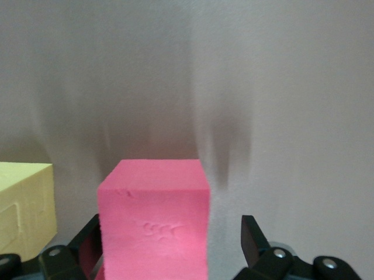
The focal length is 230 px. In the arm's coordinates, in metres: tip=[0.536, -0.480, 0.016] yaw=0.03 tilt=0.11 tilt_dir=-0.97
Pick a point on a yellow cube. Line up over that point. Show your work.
Yellow cube: at (23, 198)
Going straight down, the gripper lands at: (174, 227)
Offset right in the picture: about -0.095 m
Offset up in the picture: about 0.032 m
Picture right, in the arm's axes = (cos(yaw), sin(yaw)) = (cos(0.03), sin(0.03)) = (1.000, 0.030)
Picture up, in the arm's axes = (-sin(yaw), cos(yaw)) = (-0.030, 1.000)
Move = offset right * picture right + offset up * picture up = -0.095 * (1.000, 0.030) + 0.032 * (-0.030, 1.000) = (-0.096, 0.029) m
Target = tip + move = (0.536, -0.480) + (-0.096, 0.029) = (0.440, -0.451) m
Distance to move = sqrt((-0.096)^2 + 0.029^2) = 0.100 m
Lined up already (within 0.02 m)? 0.100 >= 0.02, so no
